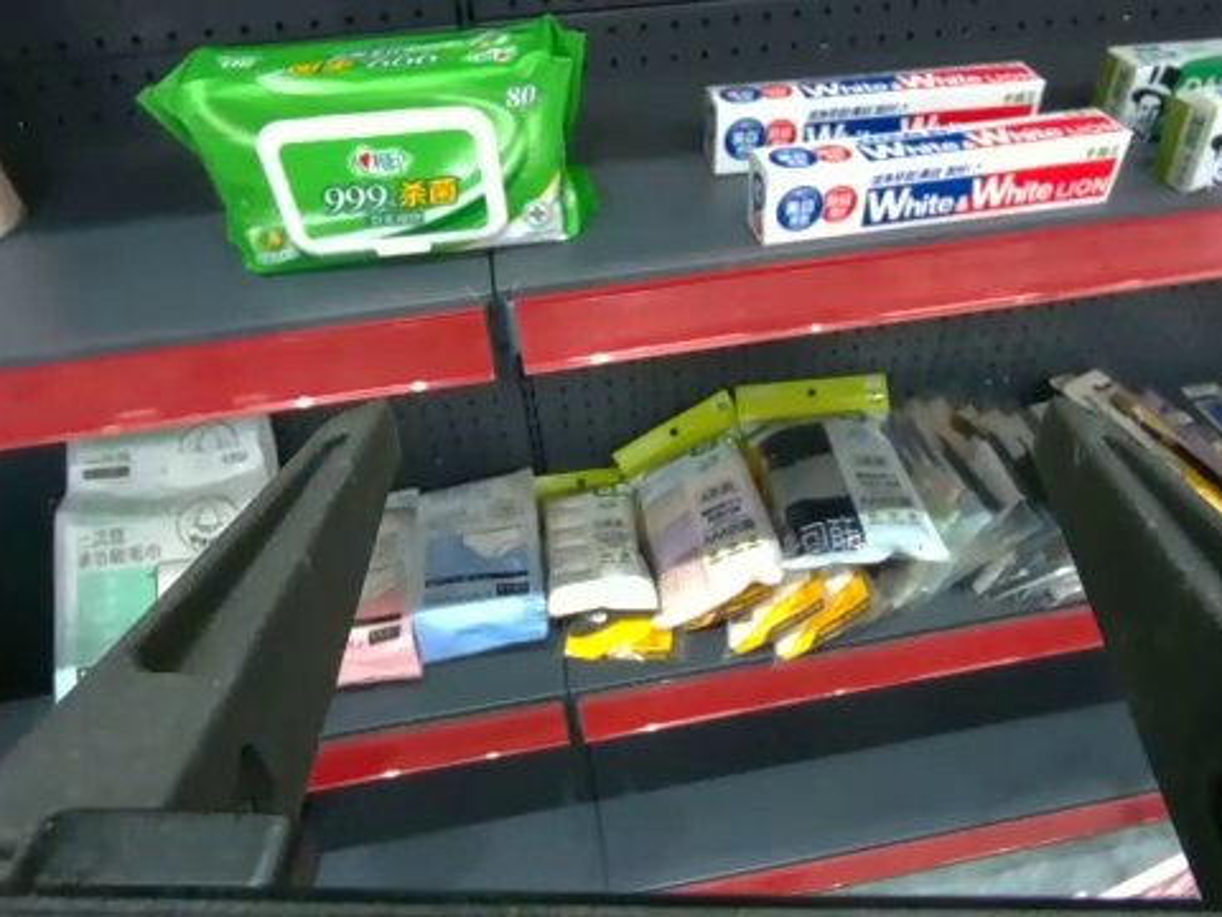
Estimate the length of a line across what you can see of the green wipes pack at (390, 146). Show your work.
Actual span ≈ 18.1 cm
Opposite edges: (205, 163), (568, 131)
Span in pixels = √((568 - 205)² + (163 - 131)²) = 364 px
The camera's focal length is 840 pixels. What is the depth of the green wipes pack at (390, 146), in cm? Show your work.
Distance from the camera = focal length × actual span / span in pixels = 840 × 18.1 / 364 = 41.8 cm
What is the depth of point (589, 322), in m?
0.441
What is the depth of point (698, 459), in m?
0.801
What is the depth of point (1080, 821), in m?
0.975
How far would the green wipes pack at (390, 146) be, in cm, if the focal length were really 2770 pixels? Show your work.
Distance from the camera = focal length × actual span / span in pixels = 2770 × 18.1 / 364 = 137.7 cm
